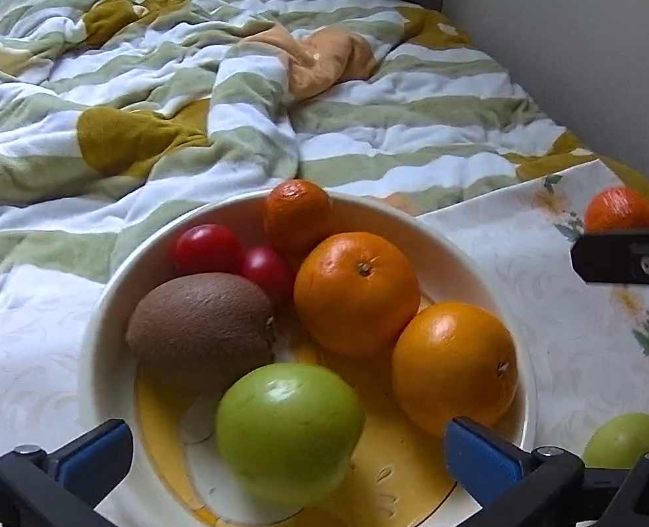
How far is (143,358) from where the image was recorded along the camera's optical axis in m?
0.191

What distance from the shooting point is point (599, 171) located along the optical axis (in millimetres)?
374

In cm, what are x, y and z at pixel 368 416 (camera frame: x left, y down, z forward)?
(-2.1, 6.8, 21.4)

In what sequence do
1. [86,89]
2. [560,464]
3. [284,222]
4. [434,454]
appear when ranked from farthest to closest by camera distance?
[86,89] → [284,222] → [434,454] → [560,464]

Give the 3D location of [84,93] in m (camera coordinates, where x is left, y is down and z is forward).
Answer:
(0.370, -0.277, 0.679)

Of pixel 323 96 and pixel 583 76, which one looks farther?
pixel 583 76

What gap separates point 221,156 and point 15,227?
25.7 centimetres

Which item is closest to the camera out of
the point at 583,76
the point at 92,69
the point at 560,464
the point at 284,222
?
the point at 560,464

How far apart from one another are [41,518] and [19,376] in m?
0.173

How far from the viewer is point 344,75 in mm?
778

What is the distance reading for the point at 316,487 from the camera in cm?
16.0

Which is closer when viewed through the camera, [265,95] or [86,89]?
[265,95]

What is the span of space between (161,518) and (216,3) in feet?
3.202

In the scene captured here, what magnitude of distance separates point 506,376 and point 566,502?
0.348 ft

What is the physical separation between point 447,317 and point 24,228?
498mm

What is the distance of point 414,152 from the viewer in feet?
2.136

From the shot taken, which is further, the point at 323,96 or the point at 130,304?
the point at 323,96

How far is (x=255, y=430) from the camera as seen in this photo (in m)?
0.155

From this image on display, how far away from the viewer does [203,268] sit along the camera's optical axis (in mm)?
220

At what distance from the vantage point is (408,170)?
59.1 cm

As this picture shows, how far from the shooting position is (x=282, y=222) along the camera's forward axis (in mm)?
232

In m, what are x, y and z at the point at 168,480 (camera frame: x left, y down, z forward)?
(0.063, 0.088, 0.179)

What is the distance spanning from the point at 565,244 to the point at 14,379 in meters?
0.353
